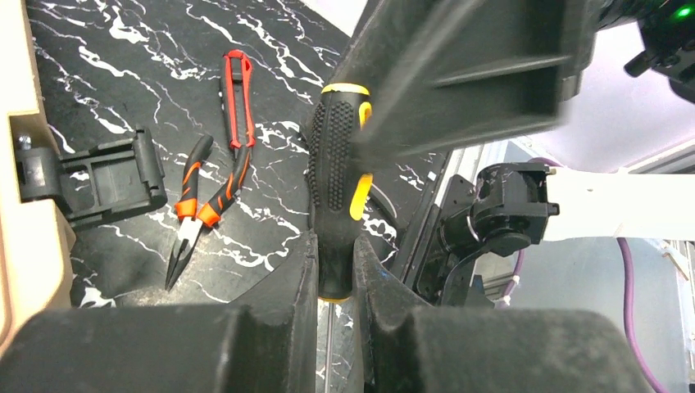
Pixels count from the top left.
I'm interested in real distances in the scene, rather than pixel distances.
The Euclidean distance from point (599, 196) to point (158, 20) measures 21 inches.
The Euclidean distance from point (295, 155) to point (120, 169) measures 9 inches.
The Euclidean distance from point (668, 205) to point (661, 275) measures 18 inches.
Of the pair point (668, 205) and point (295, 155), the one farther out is point (295, 155).
